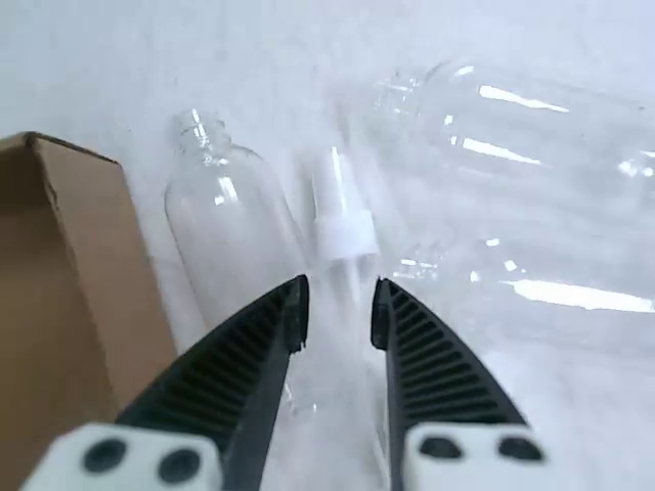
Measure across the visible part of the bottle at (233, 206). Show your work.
Real span ≈ 4.8 cm
Edges: (172, 230), (281, 189)
Apparent span = √((281 − 172)² + (230 − 189)²) = 116 px
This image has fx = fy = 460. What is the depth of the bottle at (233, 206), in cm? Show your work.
Depth = focal length × real span ÷ apparent span = 460 × 4.8 ÷ 116 = 19.0 cm
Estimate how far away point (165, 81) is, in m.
0.19
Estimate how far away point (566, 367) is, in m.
0.17
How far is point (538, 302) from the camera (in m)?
0.17
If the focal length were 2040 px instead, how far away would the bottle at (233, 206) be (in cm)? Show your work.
Depth = focal length × real span ÷ apparent span = 2040 × 4.8 ÷ 116 = 84.4 cm
